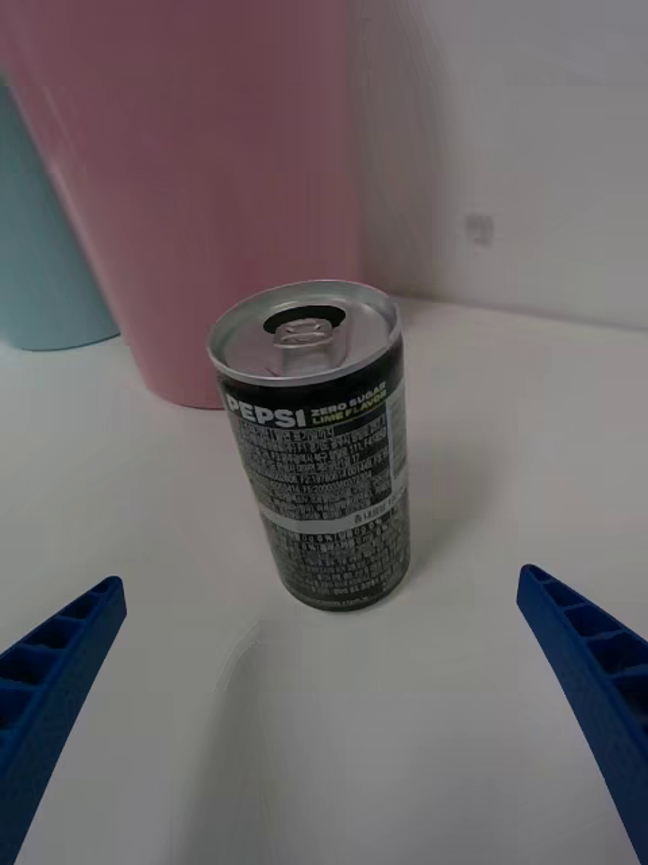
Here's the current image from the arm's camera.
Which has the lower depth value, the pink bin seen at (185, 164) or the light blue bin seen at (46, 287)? Going with the pink bin.
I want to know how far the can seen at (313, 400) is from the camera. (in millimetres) I'd estimate 131 millimetres.
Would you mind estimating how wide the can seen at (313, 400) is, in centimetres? I'd say 4.8 centimetres.
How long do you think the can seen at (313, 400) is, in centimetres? Roughly 11.1 centimetres at its longest.
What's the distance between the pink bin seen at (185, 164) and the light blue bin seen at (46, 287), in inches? ~6.8 inches
